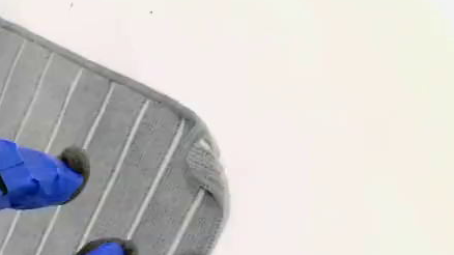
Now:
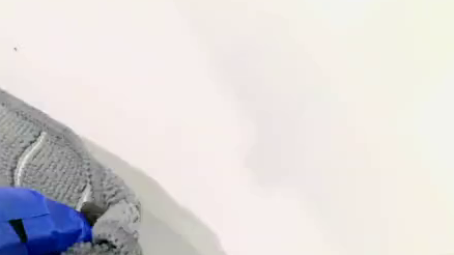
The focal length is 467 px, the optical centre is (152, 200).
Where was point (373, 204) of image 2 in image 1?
out of view
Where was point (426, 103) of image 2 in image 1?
out of view
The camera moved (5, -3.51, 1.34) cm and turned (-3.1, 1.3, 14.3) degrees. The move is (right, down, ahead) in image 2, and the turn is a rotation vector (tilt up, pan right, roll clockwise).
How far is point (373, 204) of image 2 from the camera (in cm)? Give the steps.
Same point in image 1: out of view, so can't triangulate
Depth by eye ≈ 14.2 cm
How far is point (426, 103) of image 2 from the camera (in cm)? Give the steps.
Same point in image 1: out of view, so can't triangulate
Depth by eye ≈ 13.2 cm
